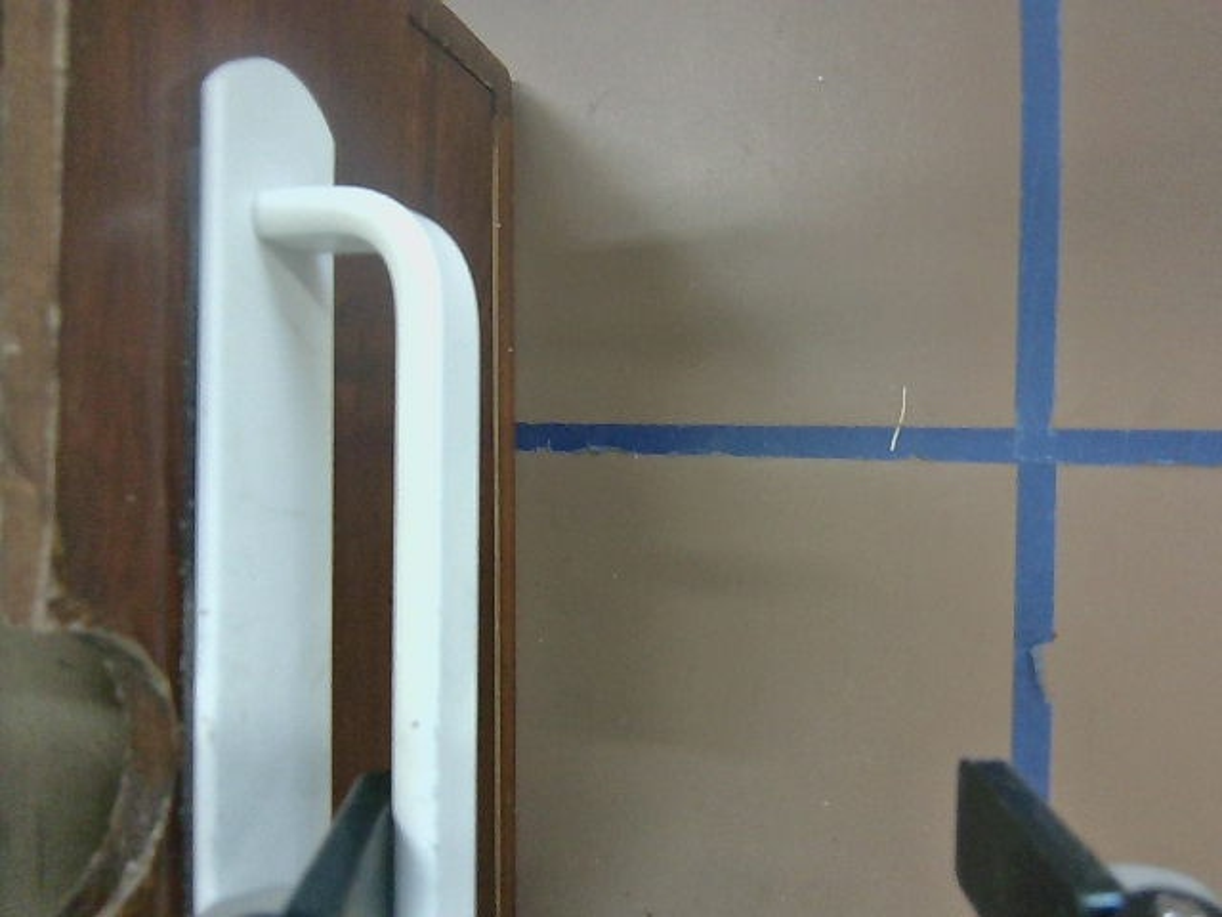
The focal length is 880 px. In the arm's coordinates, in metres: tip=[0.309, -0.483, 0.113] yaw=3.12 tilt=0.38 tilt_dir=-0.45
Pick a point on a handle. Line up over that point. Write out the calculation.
Handle: pixel (273, 214)
Going straight down, the gripper lands at: (787, 672)
Offset right in the image ≈ -0.054 m
Offset up in the image ≈ 0.100 m
Image right, in the arm's axes = (cos(yaw), sin(yaw)) = (cos(3.12), sin(3.12)) = (-1.000, 0.022)
Image up, in the arm's axes = (-sin(yaw), cos(yaw)) = (-0.022, -1.000)
Move = offset right × image right + offset up × image up = -0.054 × (-1.000, 0.022) + 0.100 × (-0.022, -1.000) = (0.052, -0.101) m
Target = tip + move = (0.309, -0.483) + (0.052, -0.101) = (0.361, -0.584) m
Distance to move = √(0.052² + (-0.101)²) = 0.114 m
Lined up to begin with (within 0.02 m)? 0.114 ≥ 0.02, so no
